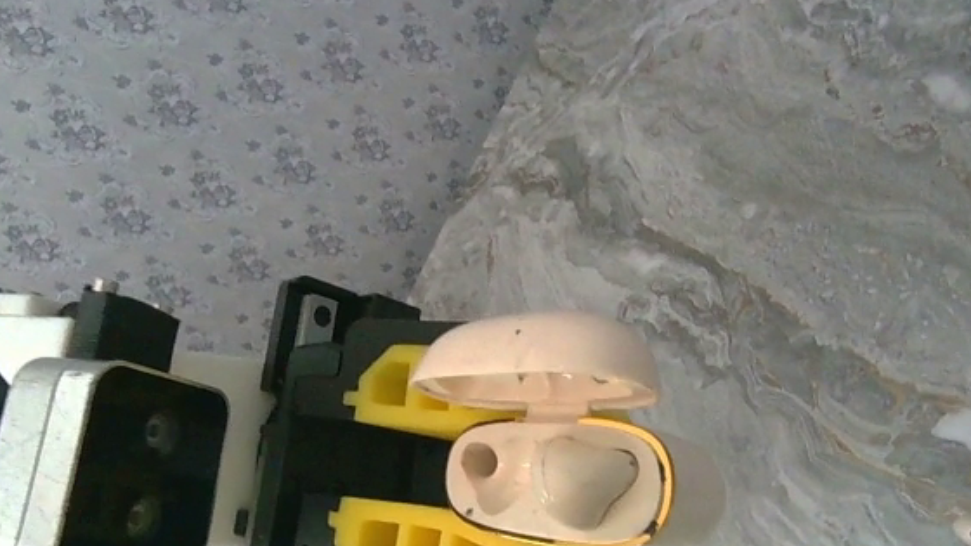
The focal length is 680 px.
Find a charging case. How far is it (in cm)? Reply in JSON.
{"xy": [538, 361], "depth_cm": 11.1}
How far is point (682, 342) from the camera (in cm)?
43.5
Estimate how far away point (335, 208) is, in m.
0.745
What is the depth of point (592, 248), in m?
0.536
